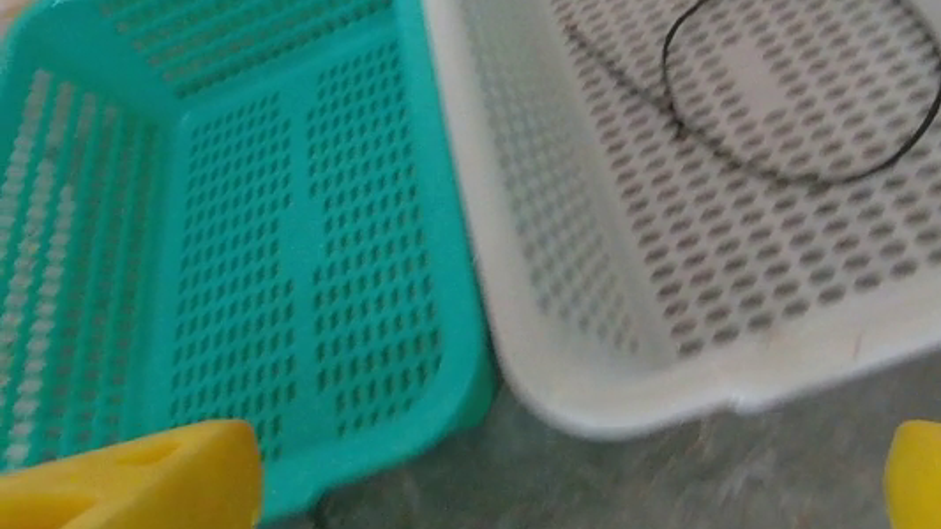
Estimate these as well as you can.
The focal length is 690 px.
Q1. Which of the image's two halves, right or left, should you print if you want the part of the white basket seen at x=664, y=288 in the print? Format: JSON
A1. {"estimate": "right"}

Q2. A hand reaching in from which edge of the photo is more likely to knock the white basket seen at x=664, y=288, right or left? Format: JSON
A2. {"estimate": "right"}

